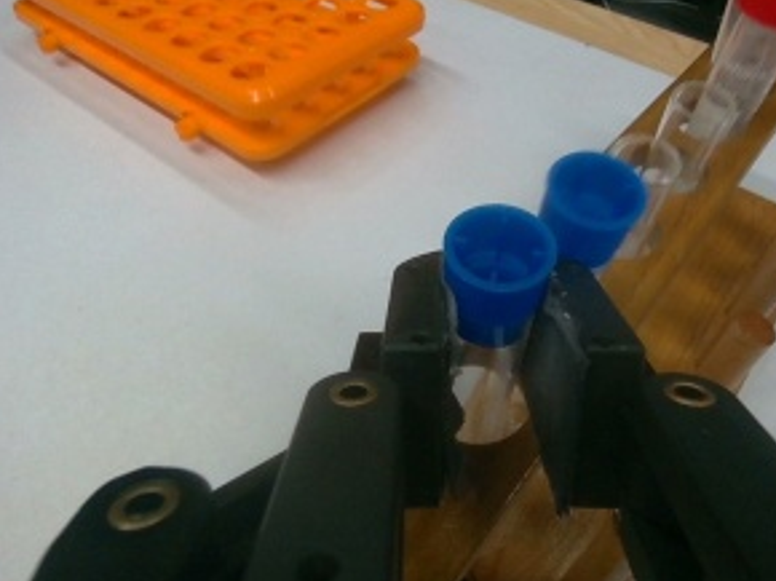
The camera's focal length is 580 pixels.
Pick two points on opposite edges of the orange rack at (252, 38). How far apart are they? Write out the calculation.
Physical span: about 19.6 cm
Edge pixels: (73, 56), (416, 56)
Apparent span = 416 - 73 = 343 px
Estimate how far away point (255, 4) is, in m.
0.307
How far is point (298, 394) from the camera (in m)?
0.209
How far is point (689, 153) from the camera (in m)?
0.162
